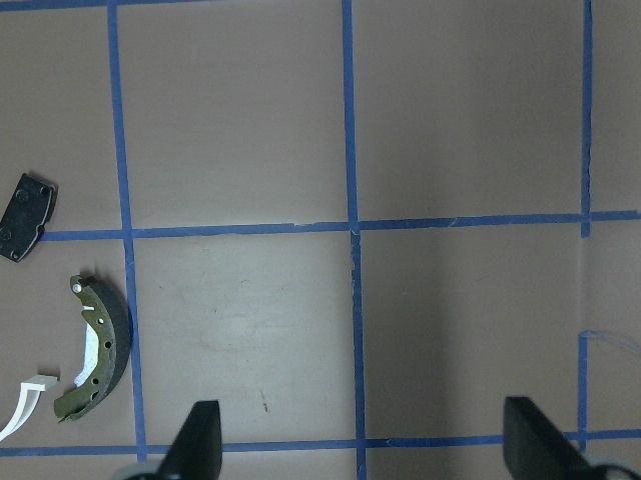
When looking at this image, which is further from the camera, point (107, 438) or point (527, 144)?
point (107, 438)

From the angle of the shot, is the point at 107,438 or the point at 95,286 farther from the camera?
the point at 107,438

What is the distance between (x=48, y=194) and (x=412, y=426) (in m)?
0.456

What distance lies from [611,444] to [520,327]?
0.167 metres

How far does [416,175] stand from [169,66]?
0.277 metres

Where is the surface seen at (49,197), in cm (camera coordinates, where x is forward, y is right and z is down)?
(48.0, -28.3, -4.6)

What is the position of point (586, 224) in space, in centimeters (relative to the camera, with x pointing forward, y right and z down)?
(48.5, 27.5, -1.8)

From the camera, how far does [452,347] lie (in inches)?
19.56

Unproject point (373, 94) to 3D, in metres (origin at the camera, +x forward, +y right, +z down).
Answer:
(0.476, 0.051, -0.151)

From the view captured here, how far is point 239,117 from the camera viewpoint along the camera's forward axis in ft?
1.573

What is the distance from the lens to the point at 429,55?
47.2 cm

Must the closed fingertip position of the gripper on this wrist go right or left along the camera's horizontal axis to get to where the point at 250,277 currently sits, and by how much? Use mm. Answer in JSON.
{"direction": "left", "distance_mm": 89}

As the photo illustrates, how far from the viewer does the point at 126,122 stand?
1.579 ft

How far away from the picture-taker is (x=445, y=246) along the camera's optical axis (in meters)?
0.488

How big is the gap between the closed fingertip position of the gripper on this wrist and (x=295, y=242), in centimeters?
33.6

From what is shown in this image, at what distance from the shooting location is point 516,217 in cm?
48.5

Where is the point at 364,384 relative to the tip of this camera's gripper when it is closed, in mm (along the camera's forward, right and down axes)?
(341, 32, 97)

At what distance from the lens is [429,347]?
0.497 m

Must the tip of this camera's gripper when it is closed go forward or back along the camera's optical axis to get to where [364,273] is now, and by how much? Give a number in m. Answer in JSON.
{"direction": "forward", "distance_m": 0.331}

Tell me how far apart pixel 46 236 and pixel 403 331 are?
0.392m

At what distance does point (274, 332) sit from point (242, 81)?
265 mm

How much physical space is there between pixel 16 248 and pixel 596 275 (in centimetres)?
60.9

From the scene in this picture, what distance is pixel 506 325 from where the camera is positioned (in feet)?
1.622

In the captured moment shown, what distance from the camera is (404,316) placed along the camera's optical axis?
495mm
